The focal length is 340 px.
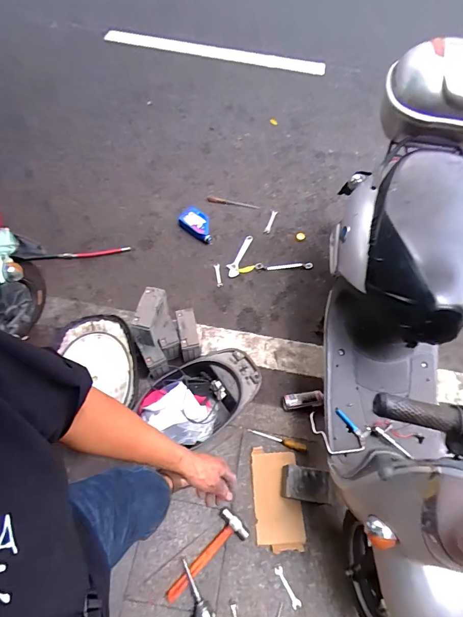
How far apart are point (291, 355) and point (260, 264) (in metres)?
0.513

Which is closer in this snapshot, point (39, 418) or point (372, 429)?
point (39, 418)

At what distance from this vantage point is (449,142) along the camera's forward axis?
3.697 feet

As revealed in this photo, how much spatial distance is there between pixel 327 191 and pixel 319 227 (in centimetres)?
25.2

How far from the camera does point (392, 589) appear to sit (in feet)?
2.920

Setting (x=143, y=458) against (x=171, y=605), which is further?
(x=171, y=605)

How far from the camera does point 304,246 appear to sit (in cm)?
187.7

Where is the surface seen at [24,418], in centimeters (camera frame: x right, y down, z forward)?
(-16.0, 8.5, 26.5)

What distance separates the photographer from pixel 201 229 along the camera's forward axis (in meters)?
1.858

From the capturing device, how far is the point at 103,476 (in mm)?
666

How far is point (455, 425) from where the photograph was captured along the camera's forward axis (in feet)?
1.522

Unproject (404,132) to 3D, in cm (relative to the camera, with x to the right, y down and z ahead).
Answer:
(56.4, -57.4, 111.3)

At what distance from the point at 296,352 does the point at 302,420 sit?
0.986 feet

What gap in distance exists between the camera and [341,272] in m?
1.247

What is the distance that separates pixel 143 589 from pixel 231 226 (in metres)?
1.593

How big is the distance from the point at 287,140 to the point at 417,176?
5.218 ft

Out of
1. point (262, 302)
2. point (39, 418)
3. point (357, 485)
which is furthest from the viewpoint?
point (262, 302)

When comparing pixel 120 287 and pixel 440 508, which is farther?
pixel 120 287

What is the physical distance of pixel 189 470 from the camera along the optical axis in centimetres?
57.6

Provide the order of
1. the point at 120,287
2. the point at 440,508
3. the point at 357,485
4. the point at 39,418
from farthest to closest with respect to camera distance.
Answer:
the point at 120,287 → the point at 357,485 → the point at 440,508 → the point at 39,418

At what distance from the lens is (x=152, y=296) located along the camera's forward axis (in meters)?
1.309

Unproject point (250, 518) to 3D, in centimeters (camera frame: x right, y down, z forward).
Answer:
(6.8, 76.8, 124.6)

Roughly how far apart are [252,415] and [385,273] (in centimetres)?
79.5
